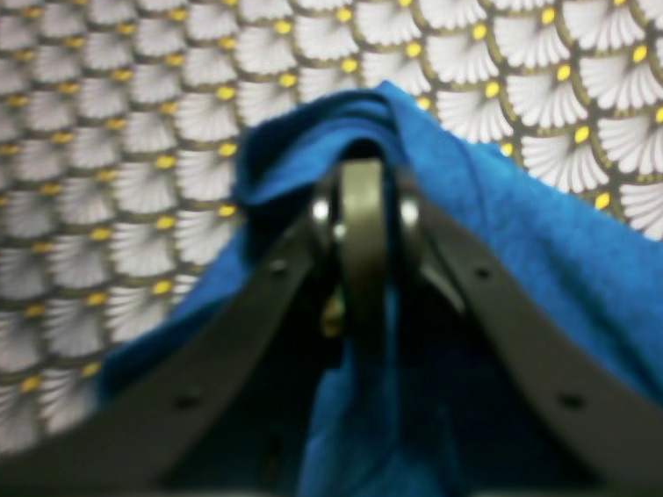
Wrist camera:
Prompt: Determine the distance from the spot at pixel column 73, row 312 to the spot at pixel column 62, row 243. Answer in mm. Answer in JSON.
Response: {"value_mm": 31}

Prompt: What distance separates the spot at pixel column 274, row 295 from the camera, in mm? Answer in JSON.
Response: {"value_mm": 81}

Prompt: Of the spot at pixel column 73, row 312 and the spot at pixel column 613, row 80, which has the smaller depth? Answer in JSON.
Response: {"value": "spot at pixel column 613, row 80"}

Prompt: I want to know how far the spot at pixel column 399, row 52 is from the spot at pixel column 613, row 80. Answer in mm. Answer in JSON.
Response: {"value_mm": 84}

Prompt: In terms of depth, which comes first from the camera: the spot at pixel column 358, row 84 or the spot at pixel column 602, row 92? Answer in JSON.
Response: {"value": "spot at pixel column 602, row 92"}

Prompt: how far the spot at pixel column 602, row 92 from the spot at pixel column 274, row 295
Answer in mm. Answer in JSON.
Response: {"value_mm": 154}

